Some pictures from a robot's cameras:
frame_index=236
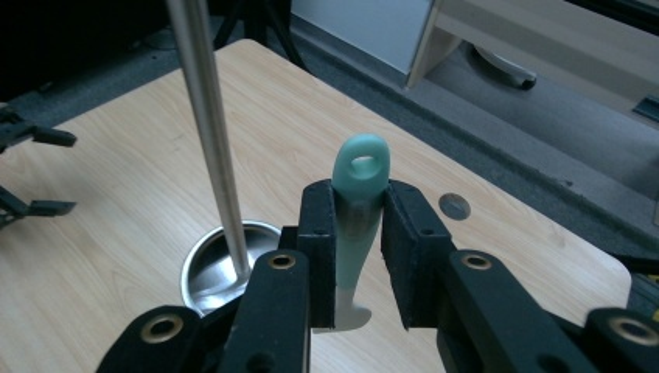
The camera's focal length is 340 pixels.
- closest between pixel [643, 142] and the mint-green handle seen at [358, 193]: the mint-green handle seen at [358, 193]
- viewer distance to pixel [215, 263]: 16.5 inches
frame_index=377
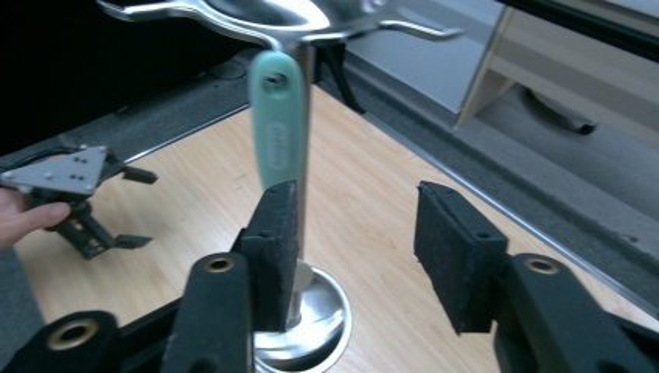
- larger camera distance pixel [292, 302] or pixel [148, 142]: pixel [148, 142]
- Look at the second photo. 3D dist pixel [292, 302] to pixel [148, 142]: 54.3 inches
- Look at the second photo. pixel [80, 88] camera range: 52.3 inches
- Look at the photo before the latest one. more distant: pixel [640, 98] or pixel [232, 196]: pixel [640, 98]
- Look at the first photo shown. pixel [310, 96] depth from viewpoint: 24.8 inches
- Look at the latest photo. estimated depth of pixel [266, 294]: 2.9 inches
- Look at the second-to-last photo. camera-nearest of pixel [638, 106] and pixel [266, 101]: pixel [266, 101]
